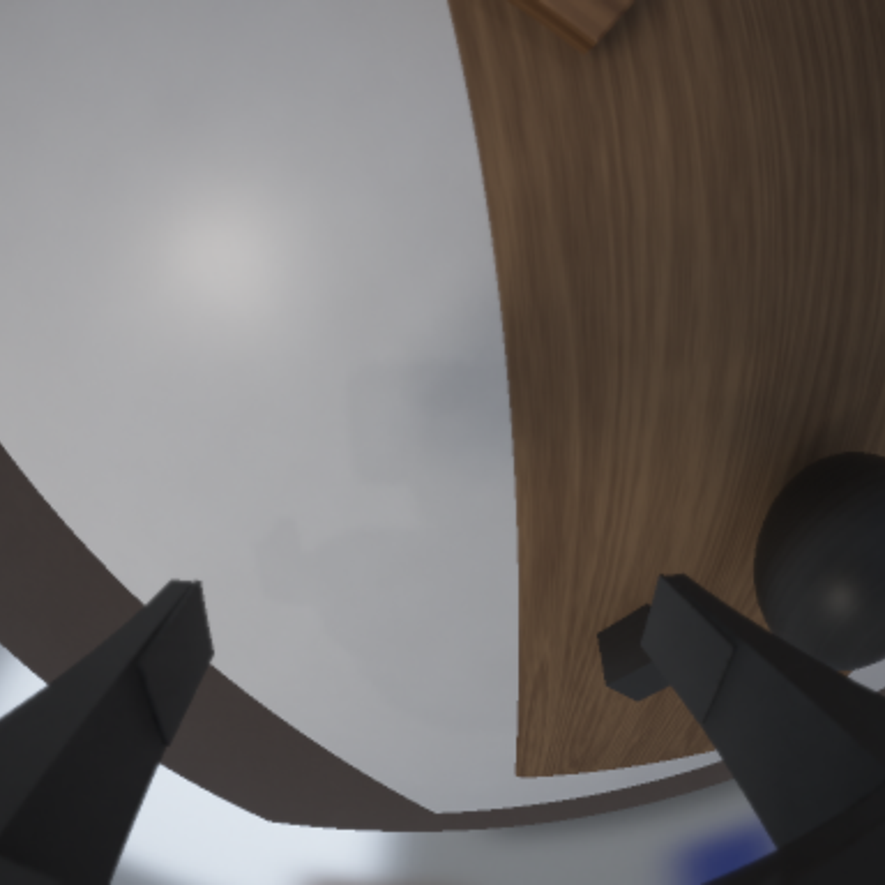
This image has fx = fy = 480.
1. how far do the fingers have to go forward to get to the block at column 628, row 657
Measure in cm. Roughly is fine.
6 centimeters
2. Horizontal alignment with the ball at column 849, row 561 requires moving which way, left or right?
right
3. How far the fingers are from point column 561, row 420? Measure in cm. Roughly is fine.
7 centimeters
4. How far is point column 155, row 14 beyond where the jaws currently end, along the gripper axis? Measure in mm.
27 millimeters
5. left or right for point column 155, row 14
left
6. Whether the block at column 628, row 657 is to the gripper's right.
yes
